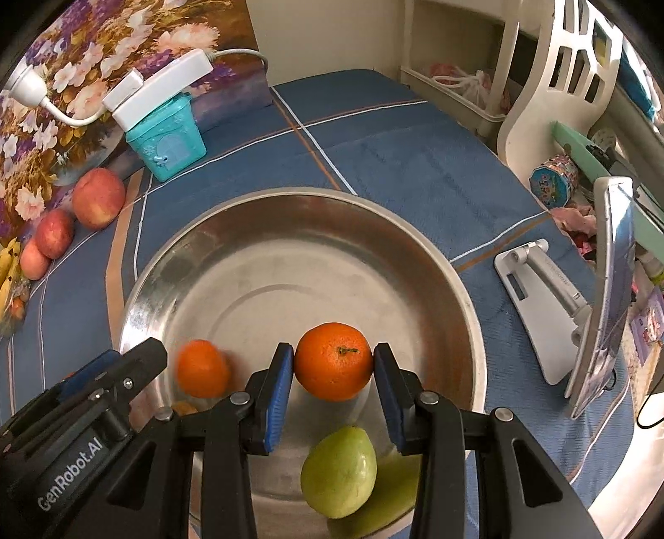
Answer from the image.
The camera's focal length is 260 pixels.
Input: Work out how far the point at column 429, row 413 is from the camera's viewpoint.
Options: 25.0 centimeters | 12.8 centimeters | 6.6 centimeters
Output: 6.6 centimeters
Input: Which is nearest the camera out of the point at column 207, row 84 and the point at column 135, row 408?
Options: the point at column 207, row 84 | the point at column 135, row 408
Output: the point at column 135, row 408
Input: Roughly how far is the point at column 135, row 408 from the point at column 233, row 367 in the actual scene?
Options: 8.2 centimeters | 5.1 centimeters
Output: 8.2 centimeters
